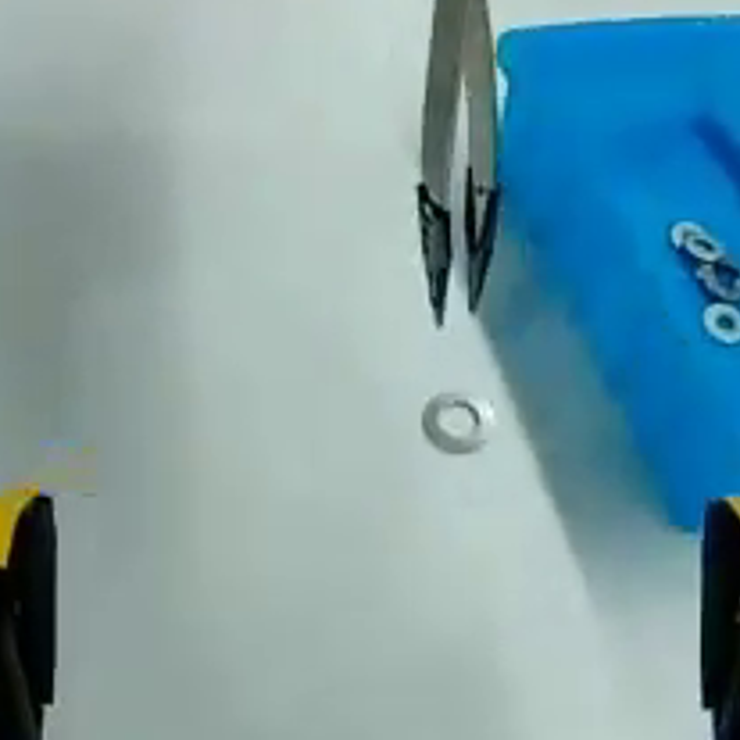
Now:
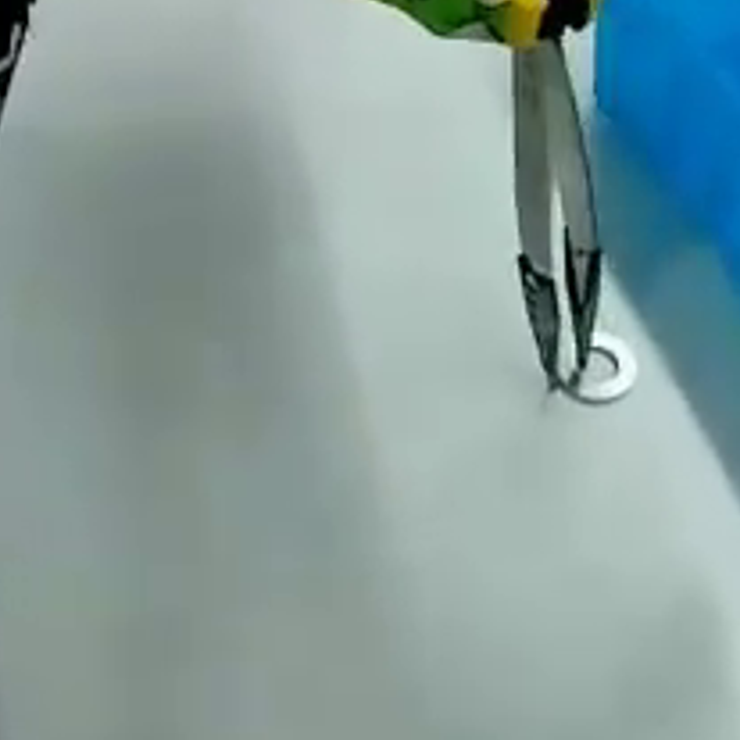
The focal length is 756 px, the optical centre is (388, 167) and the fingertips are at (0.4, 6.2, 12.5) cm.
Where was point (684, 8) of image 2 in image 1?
[581, 99]
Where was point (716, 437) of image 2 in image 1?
[558, 498]
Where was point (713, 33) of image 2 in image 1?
[609, 123]
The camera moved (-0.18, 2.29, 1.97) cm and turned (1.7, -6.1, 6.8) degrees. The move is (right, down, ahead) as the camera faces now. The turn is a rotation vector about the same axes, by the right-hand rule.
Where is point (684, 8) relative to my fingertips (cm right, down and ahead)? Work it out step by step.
Match in image 1: (581, 99)
Lens distortion: too large to triangulate
Depth by eye ~ 23.6 cm
Right of the camera ~ 9.9 cm
Down from the camera ~ -5.3 cm
From the fingertips = (right, down, depth) - fingertips = (9.9, -5.3, 23.6) - (0.4, 6.2, 12.5) = (9.5, -11.5, 11.1) cm
Is that point where the fingertips would close? no
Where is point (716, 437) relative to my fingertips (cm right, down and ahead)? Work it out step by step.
Match in image 1: (558, 498)
Lens distortion: noticeable, but triangulation still works here
Corrected for the turn = (558, 498) rotated by (-1.7, 6.1, -6.8) degrees = (690, 508)
Parallax in y = 508 - 437 = 71 px
Pixels from centre = 508 - 167 = 341 px
Depth = (focal length * move down - pixels from centre * move ahead) / parallax = (756 * 2.29 - 341 * 1.97) / 71 = (1731.24 - 671.77) / 71 = 1059.47 / 71 = 14.9 cm
Right of the camera ~ 7.3 cm
Down from the camera ~ 6.0 cm
From the fingertips = (right, down, depth) - fingertips = (7.3, 6.0, 14.9) - (0.4, 6.2, 12.5) = (6.9, -0.2, 2.4) cm
Is that point where the fingertips would close? no
